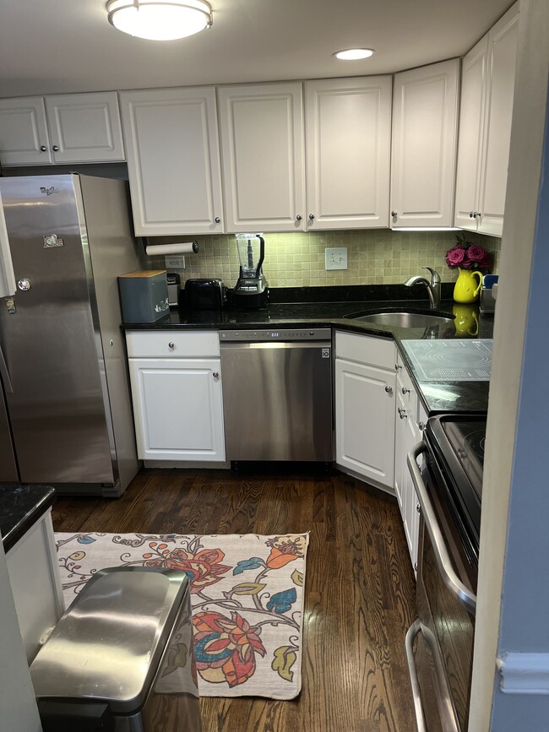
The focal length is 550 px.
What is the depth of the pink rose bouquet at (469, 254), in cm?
305.9
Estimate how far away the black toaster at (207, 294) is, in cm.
331.2
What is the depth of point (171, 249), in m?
3.248
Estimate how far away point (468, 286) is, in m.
3.104
